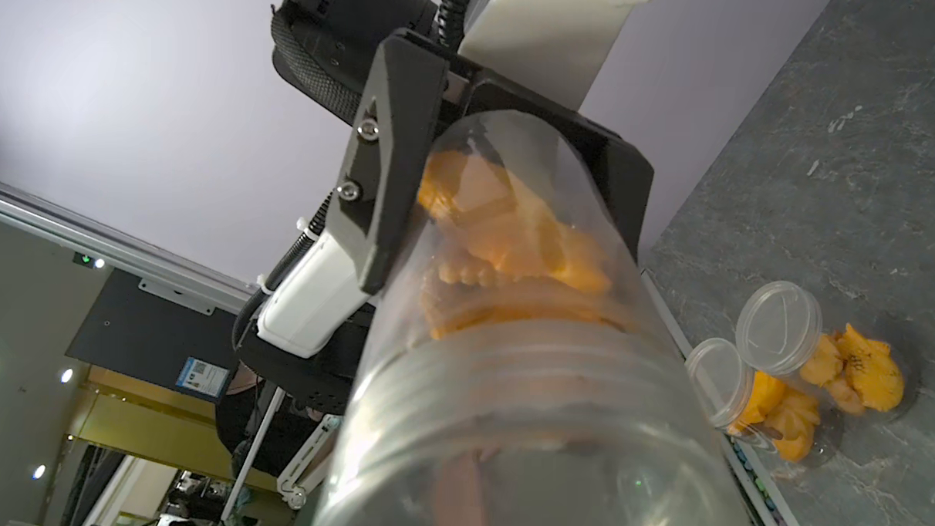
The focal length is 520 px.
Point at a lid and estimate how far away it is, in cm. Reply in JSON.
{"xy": [777, 330], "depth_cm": 37.3}
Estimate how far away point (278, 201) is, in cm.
69.7
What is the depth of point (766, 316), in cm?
38.5
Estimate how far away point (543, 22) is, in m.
0.17
